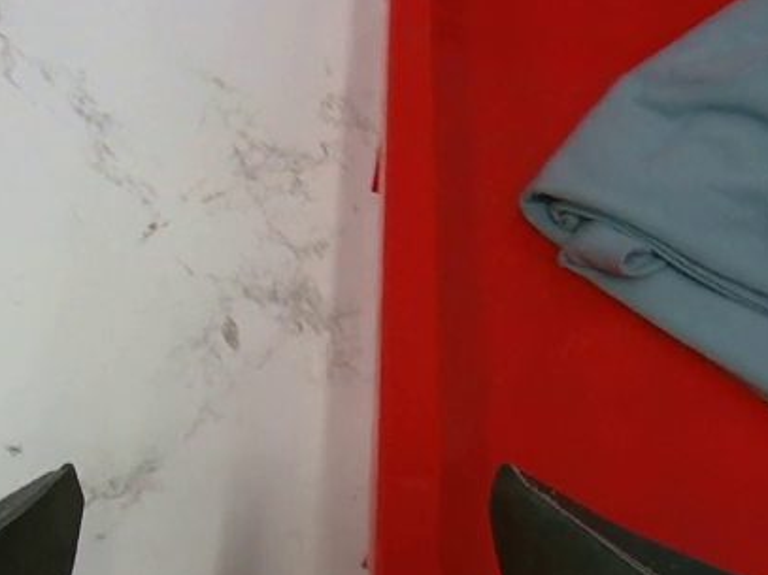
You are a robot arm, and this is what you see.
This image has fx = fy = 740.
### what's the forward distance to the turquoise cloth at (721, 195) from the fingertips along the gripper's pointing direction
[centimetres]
Approximately 14.7 centimetres

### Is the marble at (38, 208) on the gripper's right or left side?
Left

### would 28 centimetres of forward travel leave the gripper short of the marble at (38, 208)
No

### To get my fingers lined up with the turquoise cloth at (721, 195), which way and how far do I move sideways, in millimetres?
Right: 161 millimetres

